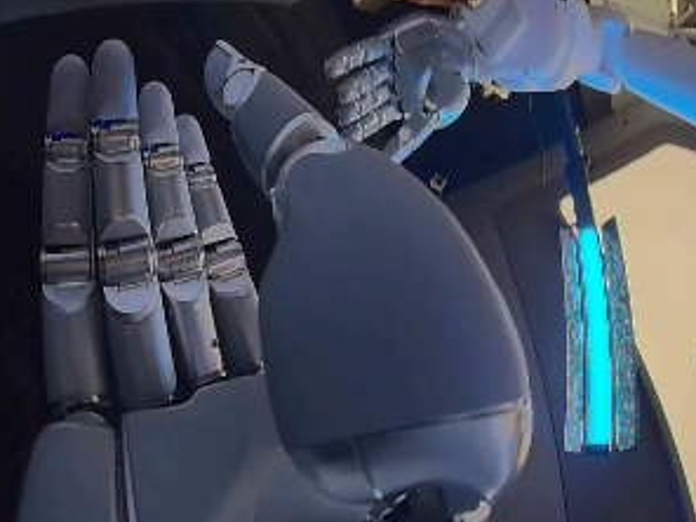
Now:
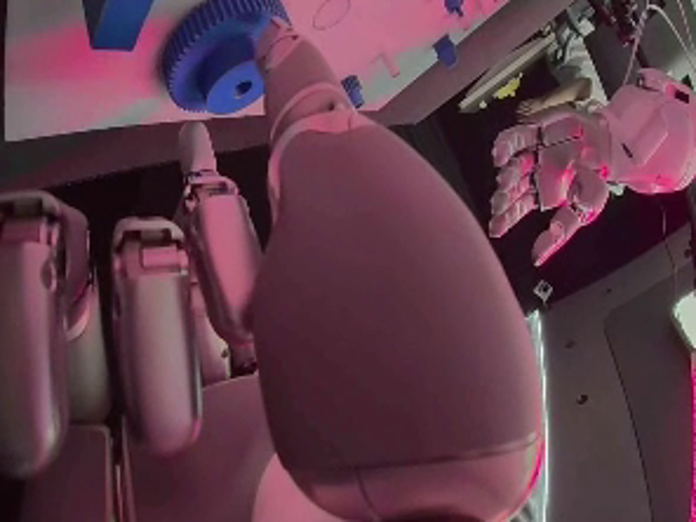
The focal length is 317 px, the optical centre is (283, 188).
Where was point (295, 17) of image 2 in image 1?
out of view
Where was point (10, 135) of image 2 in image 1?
out of view
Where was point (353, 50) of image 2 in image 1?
out of view
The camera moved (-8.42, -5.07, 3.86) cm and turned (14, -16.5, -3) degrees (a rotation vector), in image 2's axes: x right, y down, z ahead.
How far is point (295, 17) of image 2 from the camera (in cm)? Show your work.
In image 1: out of view, so can't triangulate
Depth by eye ≈ 14.9 cm
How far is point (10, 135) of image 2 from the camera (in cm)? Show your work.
In image 1: out of view, so can't triangulate
Depth by eye ≈ 10.7 cm
